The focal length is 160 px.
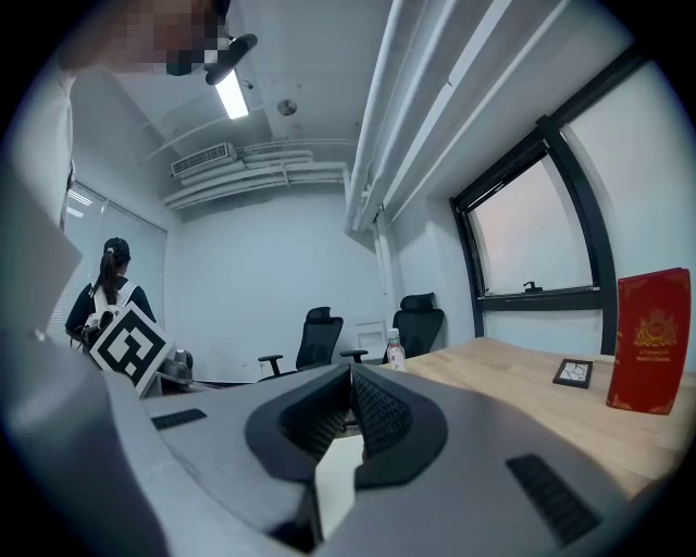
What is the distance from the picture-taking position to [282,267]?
6.919 ft

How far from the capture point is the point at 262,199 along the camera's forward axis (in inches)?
86.70

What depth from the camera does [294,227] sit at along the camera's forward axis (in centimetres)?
219.1

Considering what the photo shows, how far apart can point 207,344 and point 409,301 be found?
275.4cm

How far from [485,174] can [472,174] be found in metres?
0.09

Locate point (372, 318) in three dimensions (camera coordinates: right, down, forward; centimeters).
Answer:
(29.0, 50.1, 212.8)

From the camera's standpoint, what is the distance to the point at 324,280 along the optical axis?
84.37 inches

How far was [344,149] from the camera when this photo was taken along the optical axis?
6.742 feet

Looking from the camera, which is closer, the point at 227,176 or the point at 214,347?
the point at 227,176

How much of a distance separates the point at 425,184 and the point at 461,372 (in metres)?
1.31

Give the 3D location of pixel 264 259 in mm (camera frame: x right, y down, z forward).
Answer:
(-1175, -287, 2099)

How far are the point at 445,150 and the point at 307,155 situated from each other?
1738 millimetres

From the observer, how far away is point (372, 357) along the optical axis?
5.537 ft

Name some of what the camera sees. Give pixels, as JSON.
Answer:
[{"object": "person", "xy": [109, 294]}]

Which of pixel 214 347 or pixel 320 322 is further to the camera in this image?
pixel 214 347

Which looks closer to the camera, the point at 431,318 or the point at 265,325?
the point at 431,318

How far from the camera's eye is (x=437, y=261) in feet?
3.77

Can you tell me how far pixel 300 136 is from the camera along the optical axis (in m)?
1.83
